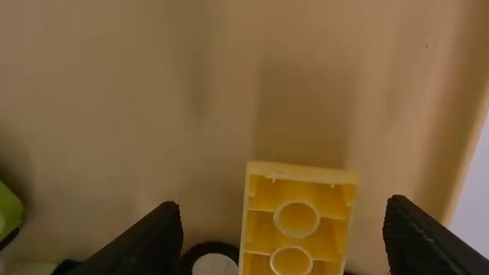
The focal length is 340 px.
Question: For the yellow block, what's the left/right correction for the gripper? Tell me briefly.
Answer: About 0.003 meters to the right.

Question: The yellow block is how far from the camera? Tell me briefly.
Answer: Its depth is about 0.101 meters.

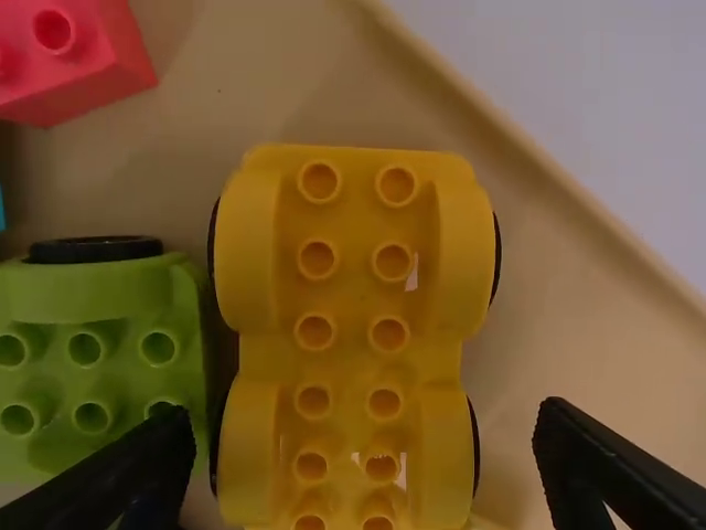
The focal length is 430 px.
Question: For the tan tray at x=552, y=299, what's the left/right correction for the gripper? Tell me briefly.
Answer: About 0.053 meters to the right.

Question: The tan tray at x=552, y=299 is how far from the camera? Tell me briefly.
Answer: Its depth is about 0.122 meters.

